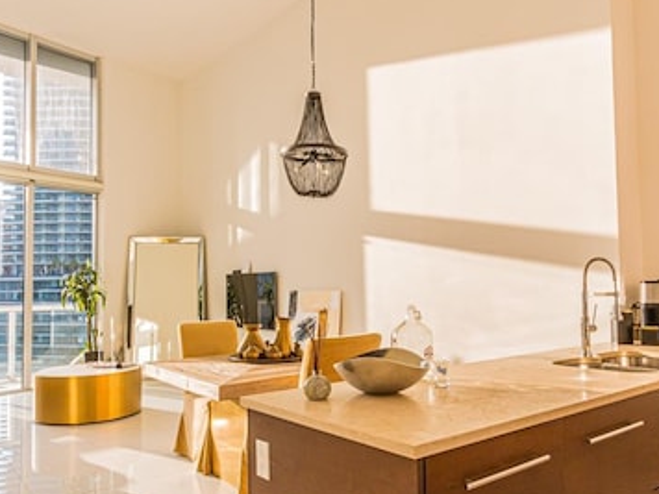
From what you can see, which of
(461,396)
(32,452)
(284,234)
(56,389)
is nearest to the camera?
(461,396)

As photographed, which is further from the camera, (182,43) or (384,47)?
(182,43)

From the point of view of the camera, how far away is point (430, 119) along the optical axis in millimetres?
4508

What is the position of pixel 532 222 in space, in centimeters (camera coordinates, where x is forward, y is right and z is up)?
(375, 136, 16)

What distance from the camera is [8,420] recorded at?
523 cm

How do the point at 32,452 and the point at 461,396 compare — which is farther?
the point at 32,452

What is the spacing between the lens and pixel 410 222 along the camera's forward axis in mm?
4645

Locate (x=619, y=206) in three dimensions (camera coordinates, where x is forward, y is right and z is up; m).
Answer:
(3.32, 1.72, 0.24)

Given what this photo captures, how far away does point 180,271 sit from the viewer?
7372 millimetres

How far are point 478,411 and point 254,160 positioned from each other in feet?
17.8

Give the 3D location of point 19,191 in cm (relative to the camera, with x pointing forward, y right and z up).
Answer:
(666, -357, 63)

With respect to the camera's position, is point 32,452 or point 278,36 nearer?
point 32,452

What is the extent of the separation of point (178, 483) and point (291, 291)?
8.65 ft

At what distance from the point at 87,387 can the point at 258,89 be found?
3.67 metres

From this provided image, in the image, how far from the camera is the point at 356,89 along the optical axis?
17.1ft

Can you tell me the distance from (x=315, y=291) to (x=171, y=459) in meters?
2.12

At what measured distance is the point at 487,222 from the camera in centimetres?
404

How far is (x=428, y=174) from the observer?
450 centimetres

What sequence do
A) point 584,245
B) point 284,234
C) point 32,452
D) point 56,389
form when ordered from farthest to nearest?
point 284,234 → point 56,389 → point 32,452 → point 584,245

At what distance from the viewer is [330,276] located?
17.8ft

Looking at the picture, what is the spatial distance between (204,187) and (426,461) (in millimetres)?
6673

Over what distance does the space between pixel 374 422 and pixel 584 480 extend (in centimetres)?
70

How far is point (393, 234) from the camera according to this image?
15.7 ft
